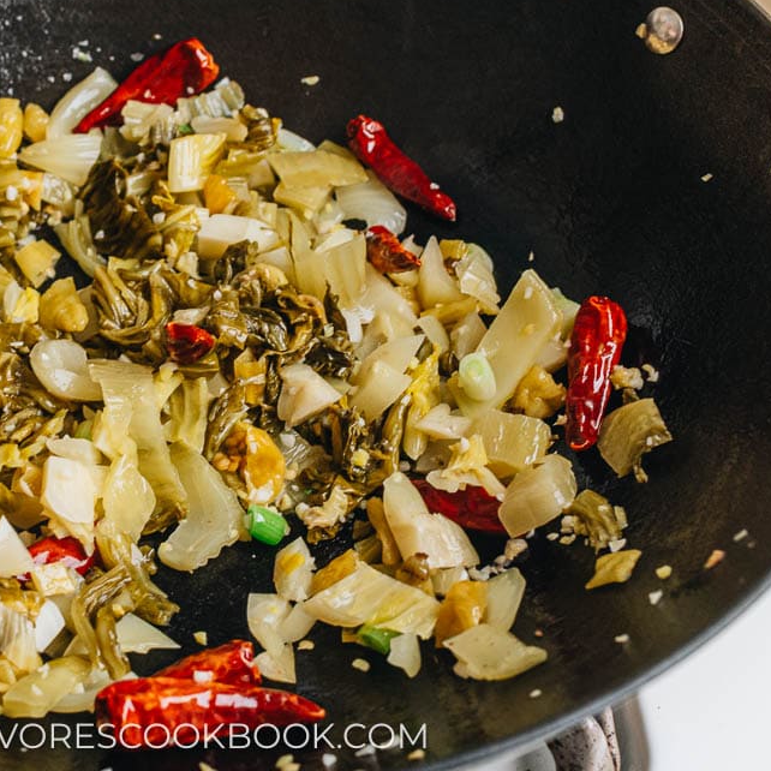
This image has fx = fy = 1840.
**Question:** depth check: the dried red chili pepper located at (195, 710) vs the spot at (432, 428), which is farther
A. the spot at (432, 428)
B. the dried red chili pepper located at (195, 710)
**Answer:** A

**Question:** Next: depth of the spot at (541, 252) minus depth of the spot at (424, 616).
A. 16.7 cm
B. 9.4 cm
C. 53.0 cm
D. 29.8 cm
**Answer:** B

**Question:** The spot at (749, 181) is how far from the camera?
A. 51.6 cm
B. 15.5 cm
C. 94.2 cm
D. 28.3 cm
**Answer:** A

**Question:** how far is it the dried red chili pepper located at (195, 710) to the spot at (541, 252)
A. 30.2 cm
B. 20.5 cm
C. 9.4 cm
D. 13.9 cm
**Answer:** B

